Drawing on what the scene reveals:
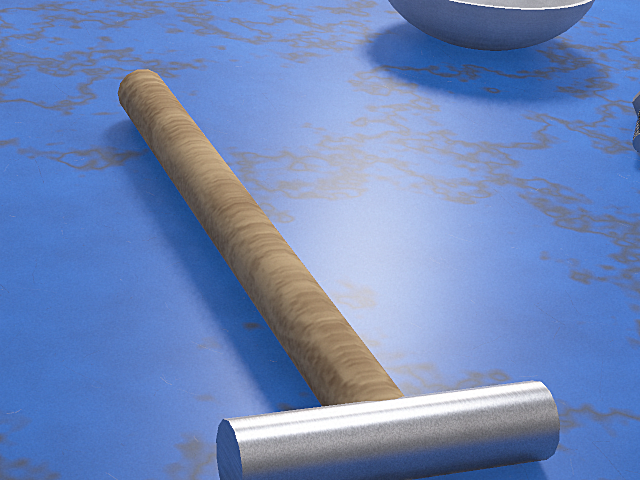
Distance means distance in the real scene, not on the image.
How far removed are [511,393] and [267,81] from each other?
1.224 feet

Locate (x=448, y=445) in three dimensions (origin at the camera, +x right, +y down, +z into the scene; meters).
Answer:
(0.041, 0.066, 0.456)

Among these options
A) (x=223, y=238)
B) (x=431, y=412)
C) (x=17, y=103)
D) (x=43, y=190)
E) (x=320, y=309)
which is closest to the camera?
(x=431, y=412)

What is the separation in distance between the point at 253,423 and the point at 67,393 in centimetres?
8.6

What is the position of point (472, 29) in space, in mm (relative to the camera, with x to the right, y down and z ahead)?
(92, -126, 858)

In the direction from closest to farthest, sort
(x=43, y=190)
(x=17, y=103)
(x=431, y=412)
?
(x=431, y=412) → (x=43, y=190) → (x=17, y=103)

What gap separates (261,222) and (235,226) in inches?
0.42

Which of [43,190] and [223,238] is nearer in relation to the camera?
[223,238]

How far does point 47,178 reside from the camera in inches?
25.84

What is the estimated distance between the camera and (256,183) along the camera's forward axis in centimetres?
67.4

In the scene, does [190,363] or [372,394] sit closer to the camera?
[372,394]

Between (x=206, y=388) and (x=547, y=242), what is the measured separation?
206 mm

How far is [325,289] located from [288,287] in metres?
0.06

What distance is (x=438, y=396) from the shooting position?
0.47 m

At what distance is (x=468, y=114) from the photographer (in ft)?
2.58

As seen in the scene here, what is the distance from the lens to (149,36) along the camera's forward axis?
2.813 ft

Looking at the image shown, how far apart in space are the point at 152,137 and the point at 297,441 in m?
0.27

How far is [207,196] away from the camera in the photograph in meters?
0.60

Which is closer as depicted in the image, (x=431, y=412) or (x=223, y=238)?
(x=431, y=412)

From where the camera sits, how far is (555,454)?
48.9cm

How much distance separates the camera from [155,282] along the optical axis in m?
0.57

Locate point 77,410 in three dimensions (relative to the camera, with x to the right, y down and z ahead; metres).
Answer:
(-0.082, 0.058, 0.486)

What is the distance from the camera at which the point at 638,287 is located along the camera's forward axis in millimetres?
612
